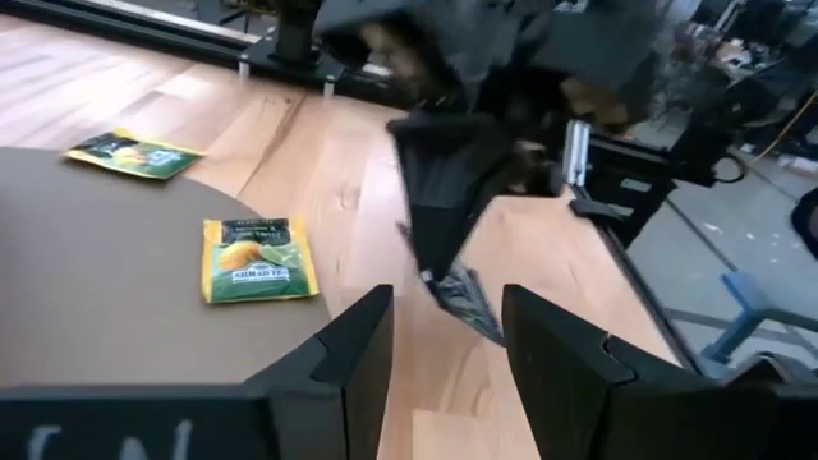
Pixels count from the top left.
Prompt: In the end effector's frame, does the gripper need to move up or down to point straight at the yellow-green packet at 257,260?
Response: down

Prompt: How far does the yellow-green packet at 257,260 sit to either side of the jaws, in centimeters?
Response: 10.7 centimeters to the left

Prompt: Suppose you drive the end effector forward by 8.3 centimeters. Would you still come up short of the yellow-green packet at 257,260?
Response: yes

